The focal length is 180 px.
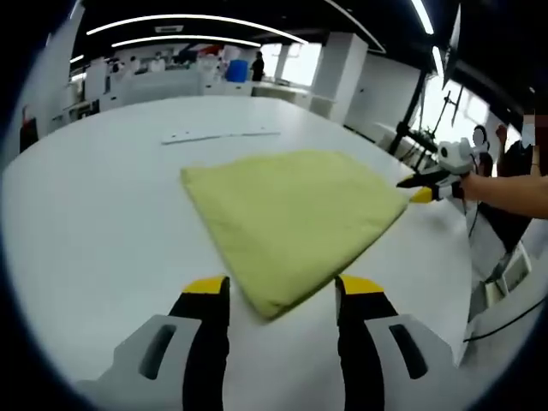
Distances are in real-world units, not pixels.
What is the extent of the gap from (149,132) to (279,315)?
0.476 metres

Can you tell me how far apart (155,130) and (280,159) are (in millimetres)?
336

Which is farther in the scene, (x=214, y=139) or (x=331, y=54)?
(x=331, y=54)

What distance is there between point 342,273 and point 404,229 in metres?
0.164

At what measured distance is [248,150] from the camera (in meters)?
0.342

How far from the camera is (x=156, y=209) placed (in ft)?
0.586

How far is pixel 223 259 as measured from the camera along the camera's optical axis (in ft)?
0.506

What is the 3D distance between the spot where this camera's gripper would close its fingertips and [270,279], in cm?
2.0

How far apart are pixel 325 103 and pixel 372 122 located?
1.367 meters

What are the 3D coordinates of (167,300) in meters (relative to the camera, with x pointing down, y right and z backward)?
(0.079, -0.091, -0.110)

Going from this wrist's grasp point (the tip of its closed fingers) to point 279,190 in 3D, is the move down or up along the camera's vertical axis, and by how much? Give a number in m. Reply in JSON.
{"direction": "up", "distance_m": 0.067}

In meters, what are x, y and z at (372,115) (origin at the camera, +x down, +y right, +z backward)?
(-2.181, 2.275, -3.763)

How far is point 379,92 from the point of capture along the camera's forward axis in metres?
3.369

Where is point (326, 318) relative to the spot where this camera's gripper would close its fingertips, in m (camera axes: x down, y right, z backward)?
(0.045, 0.040, -0.001)

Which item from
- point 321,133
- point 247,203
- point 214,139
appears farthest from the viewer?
point 321,133

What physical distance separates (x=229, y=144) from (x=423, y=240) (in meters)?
0.409

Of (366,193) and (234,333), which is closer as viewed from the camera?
(234,333)

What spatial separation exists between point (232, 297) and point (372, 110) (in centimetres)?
489.4

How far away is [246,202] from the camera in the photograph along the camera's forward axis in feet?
0.690

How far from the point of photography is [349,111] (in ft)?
13.727

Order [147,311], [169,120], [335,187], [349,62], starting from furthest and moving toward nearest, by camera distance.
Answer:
1. [349,62]
2. [169,120]
3. [335,187]
4. [147,311]

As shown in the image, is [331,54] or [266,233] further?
[331,54]

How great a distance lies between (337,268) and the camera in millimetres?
165

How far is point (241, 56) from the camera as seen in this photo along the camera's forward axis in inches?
171.17

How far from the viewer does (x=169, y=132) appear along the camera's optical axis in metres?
0.353

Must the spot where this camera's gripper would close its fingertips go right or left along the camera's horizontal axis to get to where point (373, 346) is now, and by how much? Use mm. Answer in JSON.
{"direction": "right", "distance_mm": 39}

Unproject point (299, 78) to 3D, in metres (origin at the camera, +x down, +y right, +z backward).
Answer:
(-3.526, 0.521, -4.291)
